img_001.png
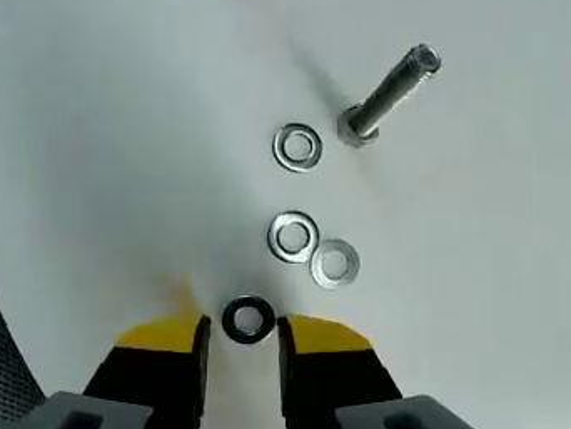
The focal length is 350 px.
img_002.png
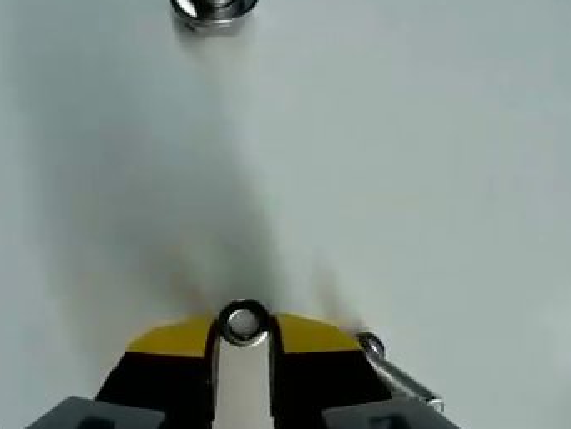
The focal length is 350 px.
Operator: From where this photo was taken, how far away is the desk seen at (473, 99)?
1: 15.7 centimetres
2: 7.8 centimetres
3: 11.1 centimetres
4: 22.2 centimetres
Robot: 1
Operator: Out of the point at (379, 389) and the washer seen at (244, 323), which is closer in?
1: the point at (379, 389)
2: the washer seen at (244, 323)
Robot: 1
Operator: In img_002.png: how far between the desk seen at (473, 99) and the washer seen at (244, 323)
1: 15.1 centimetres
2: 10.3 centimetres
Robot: 1
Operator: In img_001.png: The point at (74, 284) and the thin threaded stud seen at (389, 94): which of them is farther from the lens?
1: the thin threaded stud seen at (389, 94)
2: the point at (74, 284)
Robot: 2
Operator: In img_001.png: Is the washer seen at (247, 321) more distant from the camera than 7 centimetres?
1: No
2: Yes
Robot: 2
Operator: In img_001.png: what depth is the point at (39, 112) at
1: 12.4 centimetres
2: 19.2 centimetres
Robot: 1
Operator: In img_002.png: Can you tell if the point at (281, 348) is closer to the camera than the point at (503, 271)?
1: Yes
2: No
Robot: 1
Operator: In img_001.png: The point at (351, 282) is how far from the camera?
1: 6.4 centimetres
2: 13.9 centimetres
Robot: 2
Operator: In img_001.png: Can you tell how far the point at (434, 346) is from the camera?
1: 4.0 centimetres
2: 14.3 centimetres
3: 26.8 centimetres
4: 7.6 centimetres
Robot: 2
